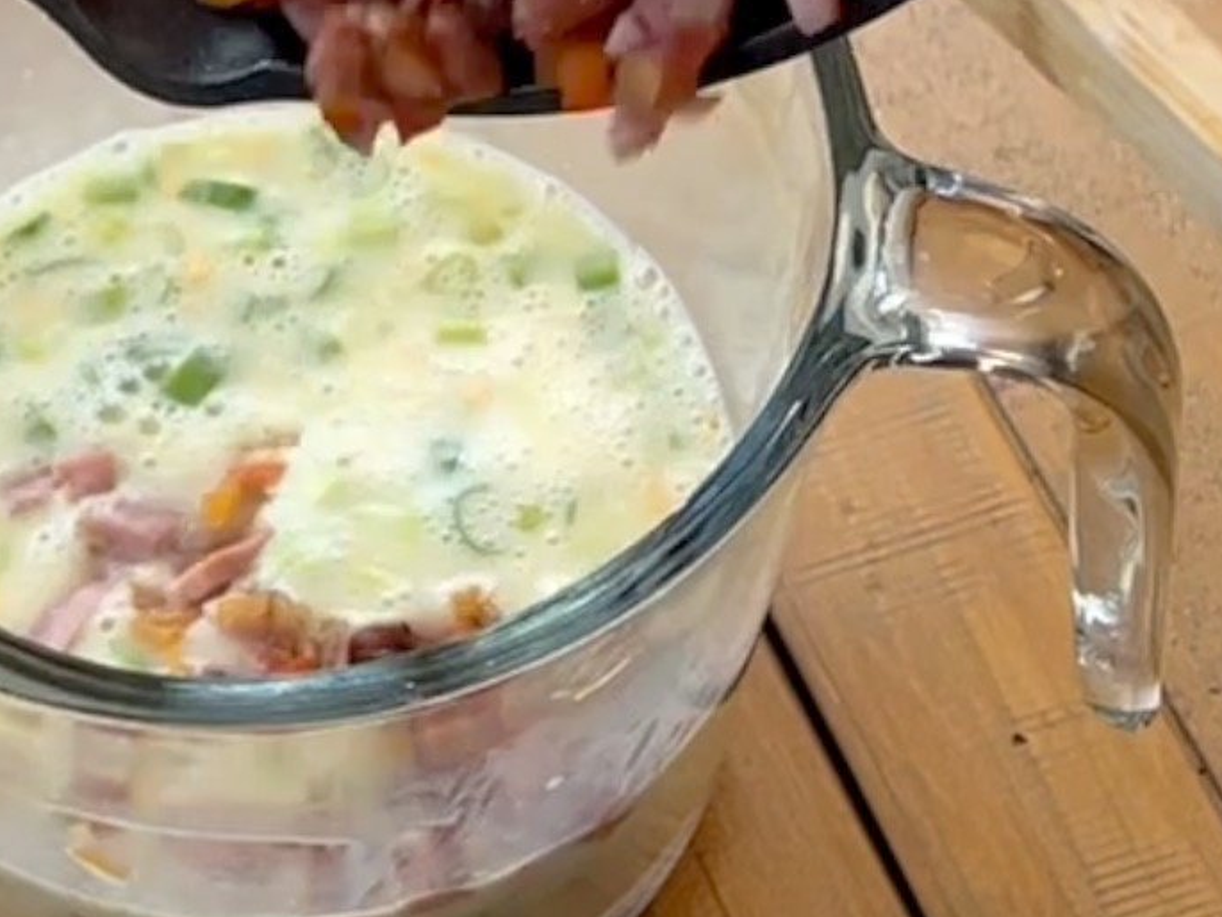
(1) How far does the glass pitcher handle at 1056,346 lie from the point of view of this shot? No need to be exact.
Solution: About 54 cm.
